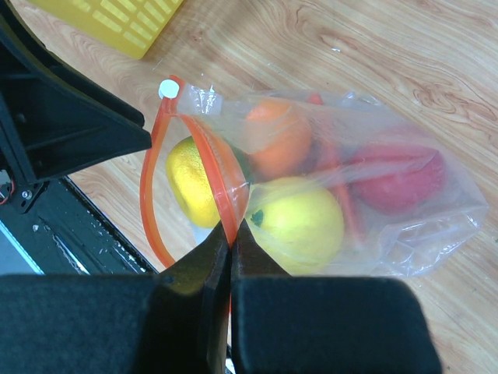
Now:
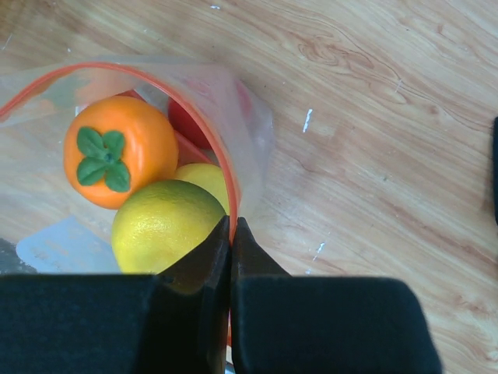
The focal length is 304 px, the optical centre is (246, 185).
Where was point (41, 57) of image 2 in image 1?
[179, 77]
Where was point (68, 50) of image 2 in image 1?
[202, 74]
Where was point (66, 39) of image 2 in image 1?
[202, 65]
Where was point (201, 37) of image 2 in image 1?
[318, 74]
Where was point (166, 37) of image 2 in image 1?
[286, 71]
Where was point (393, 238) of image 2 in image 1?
out of view
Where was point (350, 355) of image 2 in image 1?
on the gripper
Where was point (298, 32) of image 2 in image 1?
[415, 78]
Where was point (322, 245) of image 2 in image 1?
hidden
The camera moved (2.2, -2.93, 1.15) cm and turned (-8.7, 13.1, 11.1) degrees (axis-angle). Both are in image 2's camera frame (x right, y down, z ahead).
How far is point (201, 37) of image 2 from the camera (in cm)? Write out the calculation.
Match in image 1: (318, 74)
Lens distortion: small
With the camera's turn undone = (318, 74) rotated by (8.7, -13.1, -11.1) degrees = (222, 15)
Shift in y = 15 - 37 = -22 px
Pixels from centre = 15 - 185 = -170 px
Depth = (focal length * move down - pixels from centre * move ahead) / shift = (304 * (-2.93) - (-170) * 1.15) / (-22) = (-890.72 - (-195.5)) / (-22) = -695.22 / (-22) = 31.6 cm
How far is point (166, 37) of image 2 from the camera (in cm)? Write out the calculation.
Match in image 1: (286, 71)
Lens distortion: small
With the camera's turn undone = (286, 71) rotated by (8.7, -13.1, -11.1) degrees = (188, 15)
Shift in x = 188 - 166 = 22 px
Pixels from centre = 188 - 246 = -58 px
Depth = (focal length * move right - pixels from centre * move ahead) / shift = (304 * 2.2 - (-58) * 1.15) / 22 = (668.8 - (-66.7)) / 22 = 735.5 / 22 = 33.4 cm
